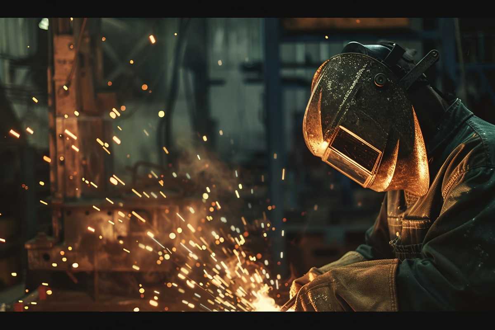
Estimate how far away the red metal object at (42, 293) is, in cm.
386.1
